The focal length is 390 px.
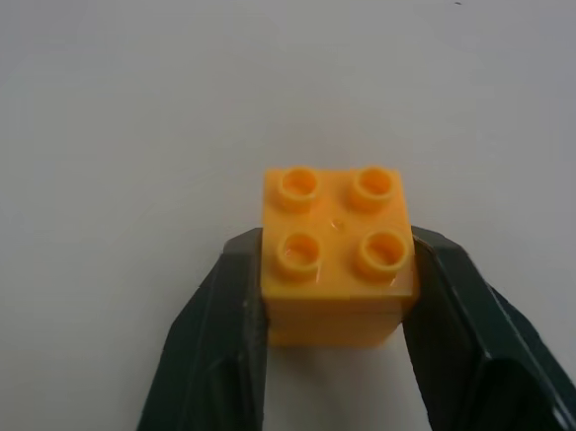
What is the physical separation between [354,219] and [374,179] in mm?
11

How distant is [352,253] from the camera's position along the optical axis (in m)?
0.078

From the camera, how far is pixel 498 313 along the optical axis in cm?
6.2

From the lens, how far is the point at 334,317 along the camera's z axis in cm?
8.2

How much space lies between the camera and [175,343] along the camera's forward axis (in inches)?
2.45

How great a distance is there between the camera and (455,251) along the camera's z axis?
0.075m

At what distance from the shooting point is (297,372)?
0.295 ft

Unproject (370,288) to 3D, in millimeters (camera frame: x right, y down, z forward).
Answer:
(16, 14, 75)

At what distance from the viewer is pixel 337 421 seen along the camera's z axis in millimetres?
84

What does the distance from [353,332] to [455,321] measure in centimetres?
3.1

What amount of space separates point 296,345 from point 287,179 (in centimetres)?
4.0

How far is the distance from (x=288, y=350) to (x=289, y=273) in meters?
0.028

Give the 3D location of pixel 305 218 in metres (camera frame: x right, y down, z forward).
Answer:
(0.004, 0.001, 0.084)

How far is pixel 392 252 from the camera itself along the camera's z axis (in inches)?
3.02

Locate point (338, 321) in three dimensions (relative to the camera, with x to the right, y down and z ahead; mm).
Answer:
(11, 23, 84)

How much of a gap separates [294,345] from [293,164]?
5.6 cm

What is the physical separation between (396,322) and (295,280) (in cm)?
2.7

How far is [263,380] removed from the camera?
7.2cm

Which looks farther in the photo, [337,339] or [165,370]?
[337,339]

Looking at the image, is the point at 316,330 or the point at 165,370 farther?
the point at 316,330
